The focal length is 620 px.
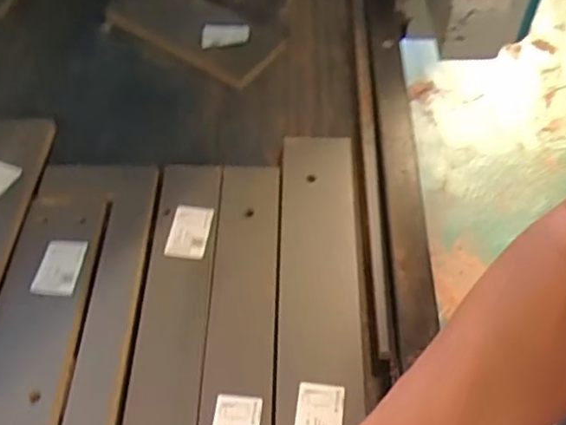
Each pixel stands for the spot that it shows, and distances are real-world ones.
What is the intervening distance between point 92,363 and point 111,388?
0.099ft

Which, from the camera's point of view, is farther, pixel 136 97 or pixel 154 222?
pixel 136 97

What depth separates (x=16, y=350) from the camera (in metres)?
0.568

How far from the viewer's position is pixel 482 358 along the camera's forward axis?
0.348m

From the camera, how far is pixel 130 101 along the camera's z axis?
809mm

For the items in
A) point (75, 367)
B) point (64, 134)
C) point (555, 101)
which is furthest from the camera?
point (555, 101)

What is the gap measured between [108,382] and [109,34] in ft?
1.588

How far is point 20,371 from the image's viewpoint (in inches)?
21.83

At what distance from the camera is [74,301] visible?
602 mm

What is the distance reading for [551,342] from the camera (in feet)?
1.144

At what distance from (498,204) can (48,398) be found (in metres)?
1.509

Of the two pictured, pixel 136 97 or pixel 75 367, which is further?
pixel 136 97

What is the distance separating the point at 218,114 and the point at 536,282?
52.5cm

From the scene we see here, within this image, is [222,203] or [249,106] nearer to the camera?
[222,203]

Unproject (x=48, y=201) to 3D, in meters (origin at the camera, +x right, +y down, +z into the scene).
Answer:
(-0.250, -0.011, 0.674)

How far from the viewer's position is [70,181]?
68.7 cm

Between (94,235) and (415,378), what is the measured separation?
0.421m

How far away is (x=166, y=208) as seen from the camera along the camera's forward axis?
0.671m

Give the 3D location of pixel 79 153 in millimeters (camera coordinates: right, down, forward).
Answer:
(-261, -75, 811)

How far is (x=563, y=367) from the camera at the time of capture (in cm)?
34.9

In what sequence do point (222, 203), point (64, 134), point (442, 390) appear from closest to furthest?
point (442, 390) → point (222, 203) → point (64, 134)

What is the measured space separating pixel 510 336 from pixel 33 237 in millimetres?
493

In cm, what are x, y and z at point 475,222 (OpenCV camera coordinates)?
(53.5, 2.8, 172.0)
